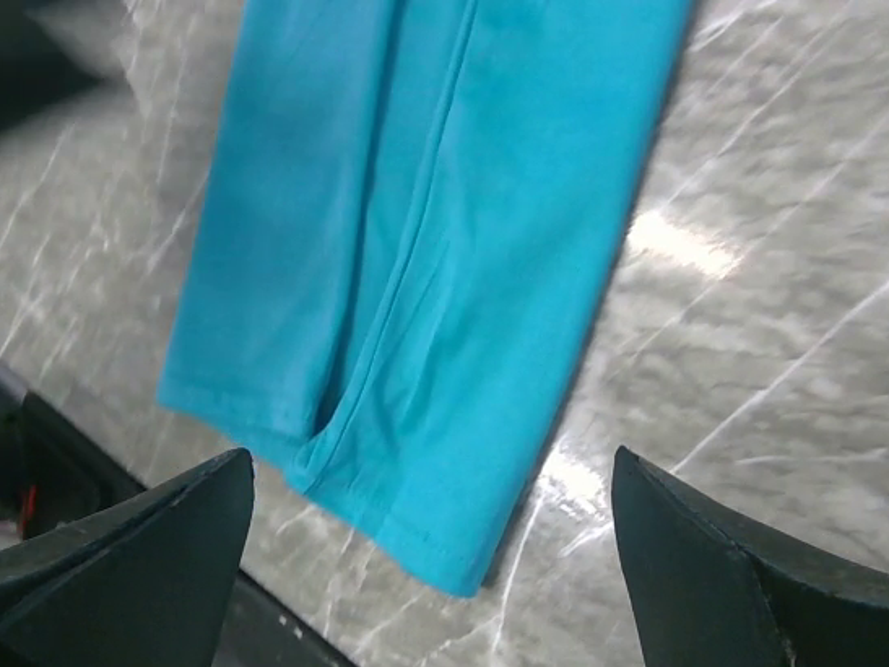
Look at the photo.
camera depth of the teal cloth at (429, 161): 28.2 centimetres
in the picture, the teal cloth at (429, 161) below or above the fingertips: above
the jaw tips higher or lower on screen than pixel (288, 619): higher
